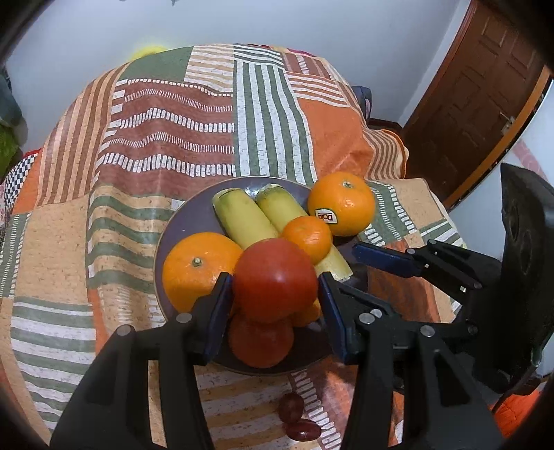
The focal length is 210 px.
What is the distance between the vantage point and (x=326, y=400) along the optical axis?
0.129 metres

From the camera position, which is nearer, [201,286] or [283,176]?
[201,286]

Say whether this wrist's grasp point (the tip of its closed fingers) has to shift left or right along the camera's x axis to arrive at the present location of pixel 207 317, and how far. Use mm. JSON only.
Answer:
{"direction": "left", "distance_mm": 28}

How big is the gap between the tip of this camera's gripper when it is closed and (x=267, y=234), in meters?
0.051

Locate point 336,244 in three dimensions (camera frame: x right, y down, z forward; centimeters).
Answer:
(5.7, 2.1, 20.2)

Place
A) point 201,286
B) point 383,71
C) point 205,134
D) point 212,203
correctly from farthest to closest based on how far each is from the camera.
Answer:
1. point 383,71
2. point 205,134
3. point 212,203
4. point 201,286

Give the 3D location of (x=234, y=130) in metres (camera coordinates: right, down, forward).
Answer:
(-0.059, -0.128, 0.269)

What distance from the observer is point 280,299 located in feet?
0.323

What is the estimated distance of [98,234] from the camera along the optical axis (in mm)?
136

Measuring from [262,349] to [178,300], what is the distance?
6.4cm

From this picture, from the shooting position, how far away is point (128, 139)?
0.196 metres

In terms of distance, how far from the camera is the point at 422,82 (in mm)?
1319

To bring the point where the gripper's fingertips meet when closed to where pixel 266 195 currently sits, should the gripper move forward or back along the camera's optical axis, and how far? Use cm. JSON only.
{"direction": "forward", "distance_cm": 7.0}

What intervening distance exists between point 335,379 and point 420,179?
35.1 centimetres

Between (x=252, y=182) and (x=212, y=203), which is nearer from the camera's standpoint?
(x=212, y=203)

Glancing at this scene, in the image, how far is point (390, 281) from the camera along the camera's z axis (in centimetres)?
19.1

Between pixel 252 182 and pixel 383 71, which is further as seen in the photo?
pixel 383 71

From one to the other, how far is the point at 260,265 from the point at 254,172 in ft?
0.585

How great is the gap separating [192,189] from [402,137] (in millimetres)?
2240

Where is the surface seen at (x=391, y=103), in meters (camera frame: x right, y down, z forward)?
(1.055, -1.104, 1.531)

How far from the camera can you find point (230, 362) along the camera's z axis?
0.427 ft

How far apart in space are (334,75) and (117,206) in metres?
0.509

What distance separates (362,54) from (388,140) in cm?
122.0

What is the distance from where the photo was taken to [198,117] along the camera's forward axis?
0.830 ft

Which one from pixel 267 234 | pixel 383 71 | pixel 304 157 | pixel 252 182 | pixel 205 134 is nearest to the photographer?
pixel 267 234

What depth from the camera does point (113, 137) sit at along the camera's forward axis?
187 mm

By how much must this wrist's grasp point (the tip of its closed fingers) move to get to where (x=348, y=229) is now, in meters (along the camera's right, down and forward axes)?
(0.062, -0.030, 0.047)
